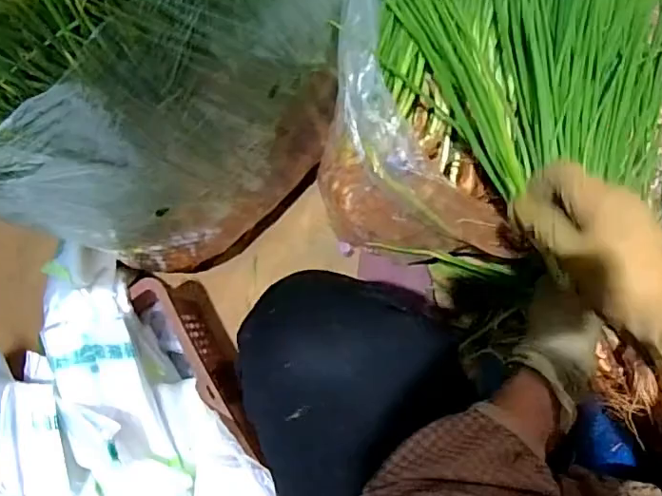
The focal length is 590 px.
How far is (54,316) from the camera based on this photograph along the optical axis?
65.7 centimetres

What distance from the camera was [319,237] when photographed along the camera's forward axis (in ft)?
2.573

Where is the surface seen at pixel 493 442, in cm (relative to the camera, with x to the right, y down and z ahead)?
(9.6, 12.1, 33.8)

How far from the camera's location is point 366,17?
0.523 m

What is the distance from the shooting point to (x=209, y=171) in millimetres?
571

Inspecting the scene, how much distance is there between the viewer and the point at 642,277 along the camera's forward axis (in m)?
0.296

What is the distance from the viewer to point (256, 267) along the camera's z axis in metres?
0.795

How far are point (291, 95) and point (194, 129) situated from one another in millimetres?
138

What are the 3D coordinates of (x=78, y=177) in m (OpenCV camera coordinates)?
(-0.214, -0.057, 0.453)

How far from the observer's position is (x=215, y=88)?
456 mm

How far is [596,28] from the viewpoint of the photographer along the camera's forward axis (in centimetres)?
55.5

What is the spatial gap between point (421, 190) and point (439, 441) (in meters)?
0.273

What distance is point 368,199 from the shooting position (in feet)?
1.917

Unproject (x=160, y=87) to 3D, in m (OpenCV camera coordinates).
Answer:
(-0.128, -0.112, 0.400)
